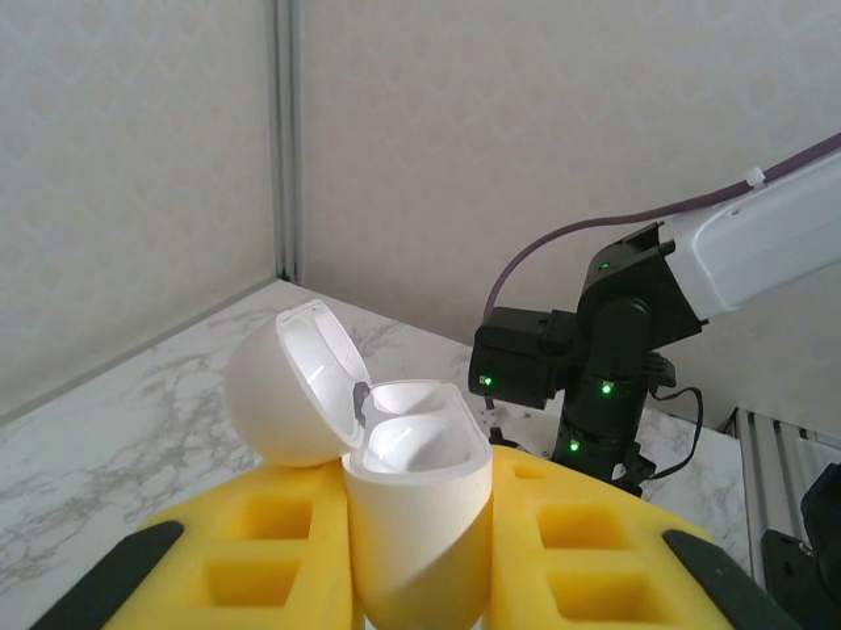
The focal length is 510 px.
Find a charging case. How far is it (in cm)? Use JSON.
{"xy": [418, 513], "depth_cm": 6.3}
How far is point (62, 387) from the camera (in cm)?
58.9
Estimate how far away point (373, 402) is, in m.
0.092
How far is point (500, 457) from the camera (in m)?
0.080
